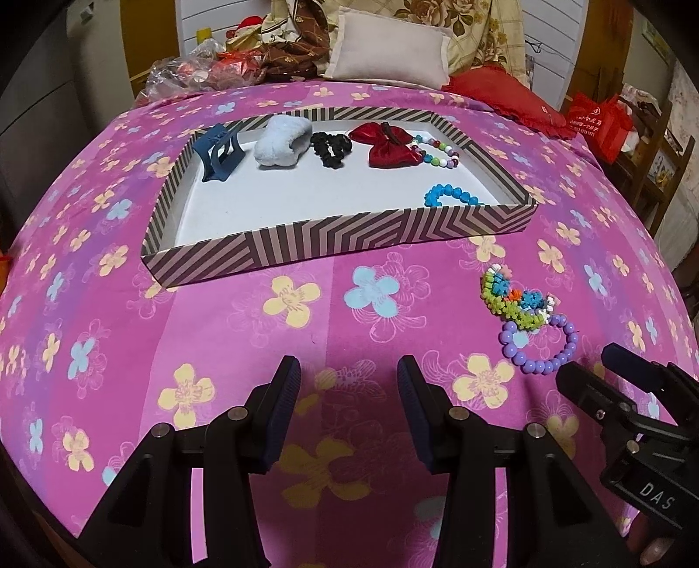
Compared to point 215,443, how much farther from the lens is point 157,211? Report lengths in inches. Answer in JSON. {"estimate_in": 4.0}
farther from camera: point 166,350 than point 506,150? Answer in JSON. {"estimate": false}
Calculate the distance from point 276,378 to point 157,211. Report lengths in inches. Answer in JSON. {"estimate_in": 6.6}
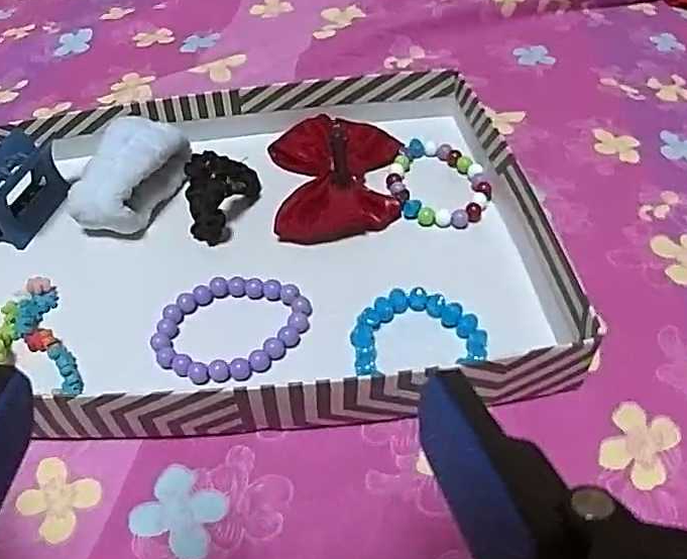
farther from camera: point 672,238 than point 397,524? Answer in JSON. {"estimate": true}
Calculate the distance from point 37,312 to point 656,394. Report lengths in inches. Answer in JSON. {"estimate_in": 12.0}
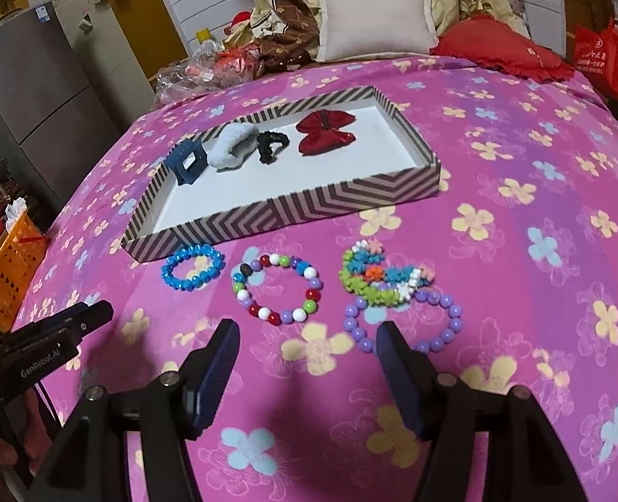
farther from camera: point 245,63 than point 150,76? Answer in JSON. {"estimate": false}
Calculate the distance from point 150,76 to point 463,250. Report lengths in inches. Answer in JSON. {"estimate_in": 65.0}
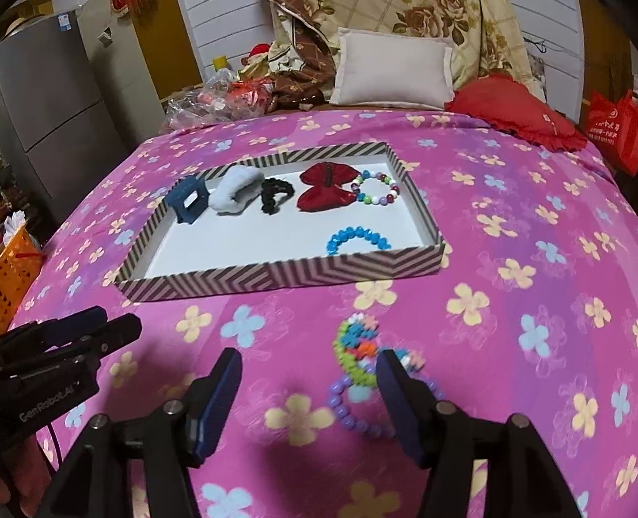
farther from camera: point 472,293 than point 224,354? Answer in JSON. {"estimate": true}
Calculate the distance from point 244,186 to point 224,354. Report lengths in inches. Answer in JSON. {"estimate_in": 10.5}
